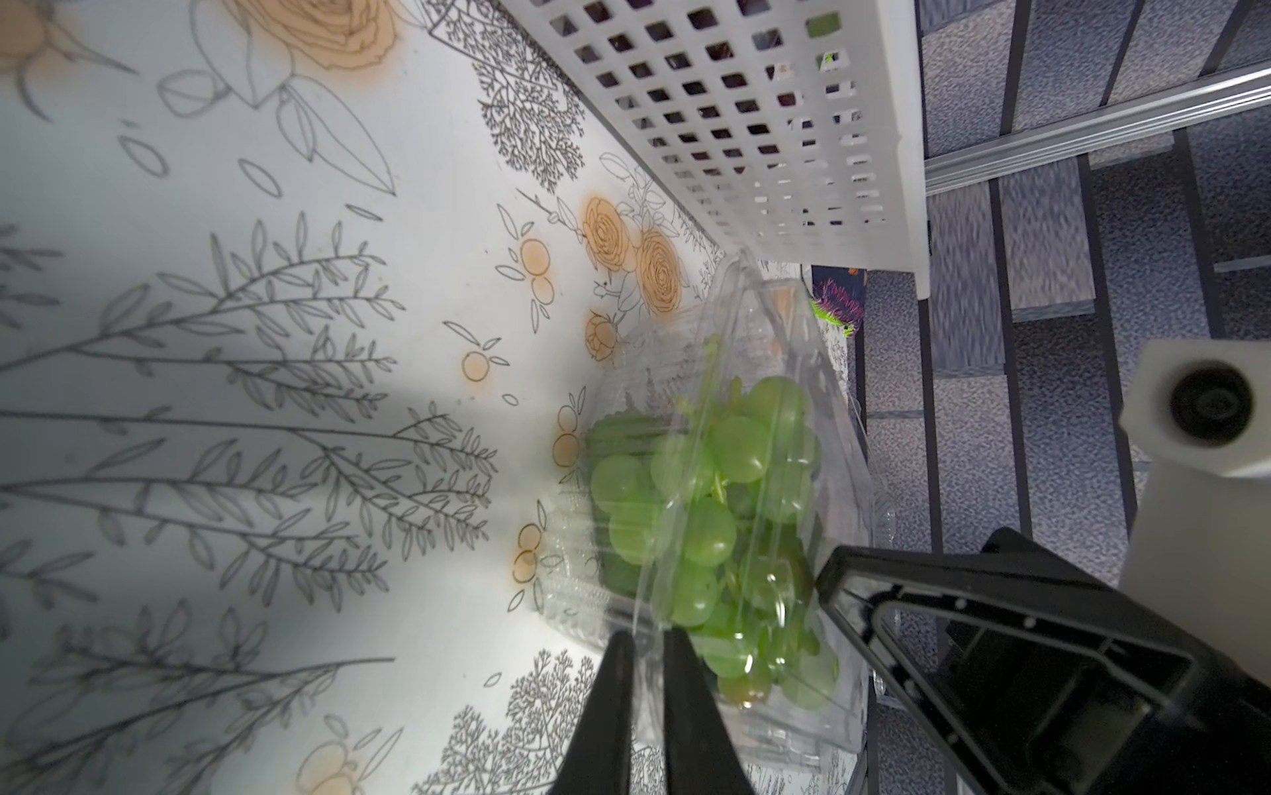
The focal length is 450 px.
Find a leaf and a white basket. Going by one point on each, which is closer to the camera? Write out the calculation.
Leaf: at (346, 147), depth ≈ 10.2 cm
White basket: at (765, 111), depth ≈ 14.1 cm
Comparison: 10.2 < 14.1
Closer to the camera: leaf
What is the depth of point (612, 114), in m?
0.167
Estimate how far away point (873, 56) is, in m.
0.104
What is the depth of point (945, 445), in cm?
59.7
